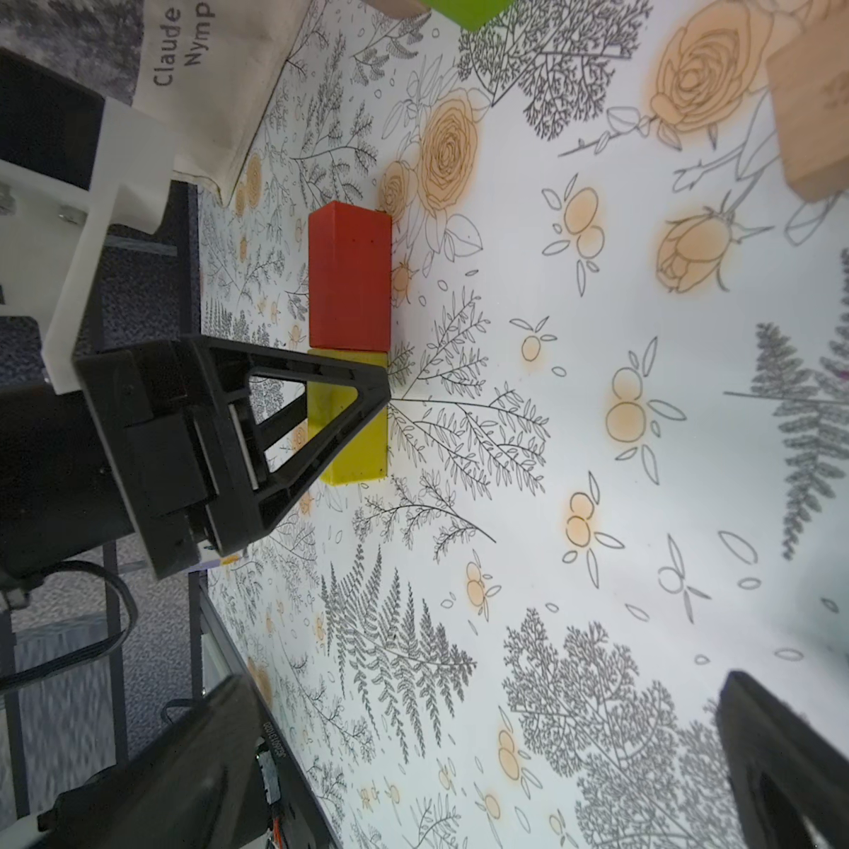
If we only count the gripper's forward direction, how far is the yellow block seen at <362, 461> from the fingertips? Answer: 13.5 centimeters.
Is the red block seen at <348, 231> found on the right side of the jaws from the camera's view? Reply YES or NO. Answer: NO.
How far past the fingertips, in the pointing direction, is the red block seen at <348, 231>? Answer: 16.3 centimeters.
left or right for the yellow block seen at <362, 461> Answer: Left.
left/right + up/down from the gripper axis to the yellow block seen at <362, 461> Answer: 5.8 centimeters left / 2.8 centimeters down.
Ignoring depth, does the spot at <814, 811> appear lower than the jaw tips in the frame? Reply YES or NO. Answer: YES.
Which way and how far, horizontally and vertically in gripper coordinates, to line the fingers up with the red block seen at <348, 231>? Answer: 6.1 centimeters left / 6.6 centimeters up.
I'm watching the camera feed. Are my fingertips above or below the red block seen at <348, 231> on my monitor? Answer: Below.
